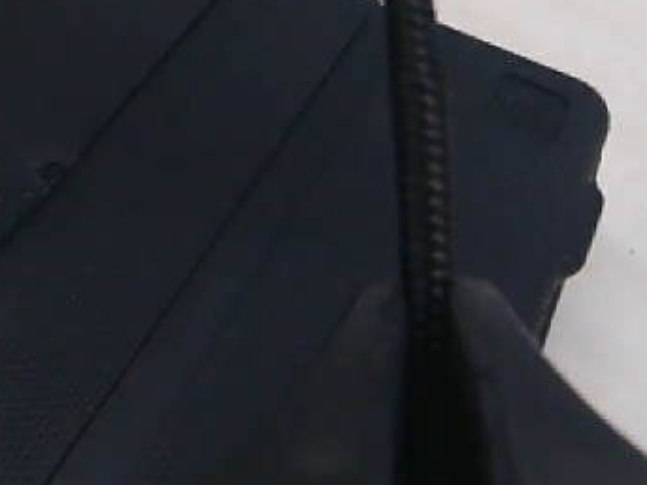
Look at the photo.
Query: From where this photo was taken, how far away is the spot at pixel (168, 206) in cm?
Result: ~21.1 cm
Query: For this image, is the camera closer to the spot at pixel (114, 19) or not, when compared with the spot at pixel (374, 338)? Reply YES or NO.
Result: NO
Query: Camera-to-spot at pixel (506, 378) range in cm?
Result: ~9.1 cm
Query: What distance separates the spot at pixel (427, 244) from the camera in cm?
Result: ~10.9 cm
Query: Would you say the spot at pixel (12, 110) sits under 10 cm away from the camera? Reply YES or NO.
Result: NO
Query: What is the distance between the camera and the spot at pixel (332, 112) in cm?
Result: ~23.2 cm
